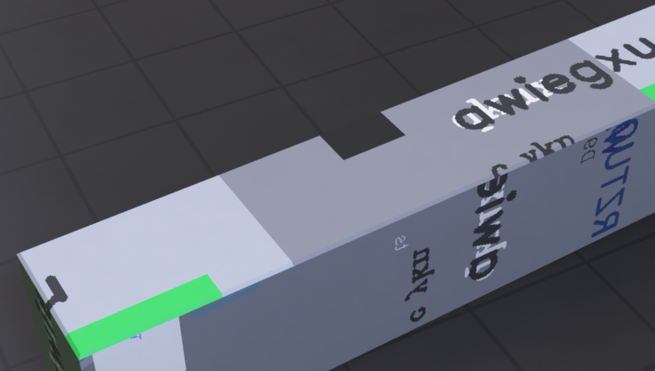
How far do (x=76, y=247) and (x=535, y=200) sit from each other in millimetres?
120

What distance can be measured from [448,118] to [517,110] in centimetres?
1.9

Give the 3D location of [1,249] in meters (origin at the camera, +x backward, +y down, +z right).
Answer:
(-0.335, 0.019, -0.095)

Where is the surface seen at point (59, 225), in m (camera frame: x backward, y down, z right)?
(-0.343, 0.012, -0.079)

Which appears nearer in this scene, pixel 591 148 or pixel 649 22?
pixel 591 148

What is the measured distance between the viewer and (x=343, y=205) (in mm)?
282

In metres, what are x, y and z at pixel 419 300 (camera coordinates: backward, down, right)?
(-0.303, 0.030, 0.024)

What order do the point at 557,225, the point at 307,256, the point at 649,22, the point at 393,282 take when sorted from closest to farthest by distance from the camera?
1. the point at 307,256
2. the point at 393,282
3. the point at 557,225
4. the point at 649,22

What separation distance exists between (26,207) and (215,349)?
0.108 meters

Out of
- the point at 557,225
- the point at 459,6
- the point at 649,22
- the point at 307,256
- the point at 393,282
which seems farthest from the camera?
the point at 459,6

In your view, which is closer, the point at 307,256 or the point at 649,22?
the point at 307,256

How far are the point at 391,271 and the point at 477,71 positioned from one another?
0.132 metres

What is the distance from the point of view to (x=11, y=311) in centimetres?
31.7

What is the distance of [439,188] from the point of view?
286mm

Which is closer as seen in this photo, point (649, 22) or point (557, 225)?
point (557, 225)

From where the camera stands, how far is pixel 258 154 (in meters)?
0.367

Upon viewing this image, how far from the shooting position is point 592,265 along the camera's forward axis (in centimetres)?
32.8

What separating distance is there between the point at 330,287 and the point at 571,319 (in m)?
0.074

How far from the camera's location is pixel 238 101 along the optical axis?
1.274ft

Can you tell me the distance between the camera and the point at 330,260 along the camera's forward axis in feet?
0.897

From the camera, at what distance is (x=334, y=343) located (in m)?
0.293

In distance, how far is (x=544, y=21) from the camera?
1.390 feet

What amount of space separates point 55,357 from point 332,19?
0.193m
